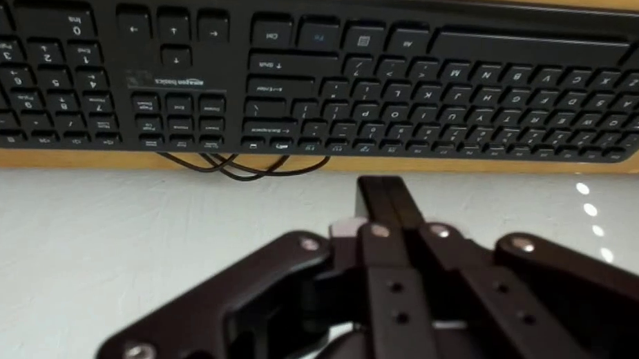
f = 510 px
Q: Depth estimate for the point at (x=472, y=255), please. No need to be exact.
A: Around 5 in.
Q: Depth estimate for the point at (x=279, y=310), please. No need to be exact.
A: Around 5 in.
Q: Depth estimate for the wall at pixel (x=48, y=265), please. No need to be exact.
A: Around 15 in.
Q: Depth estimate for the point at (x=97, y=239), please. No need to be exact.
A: Around 16 in.
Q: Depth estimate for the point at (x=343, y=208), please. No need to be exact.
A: Around 18 in.
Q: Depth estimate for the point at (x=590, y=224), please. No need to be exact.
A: Around 19 in.
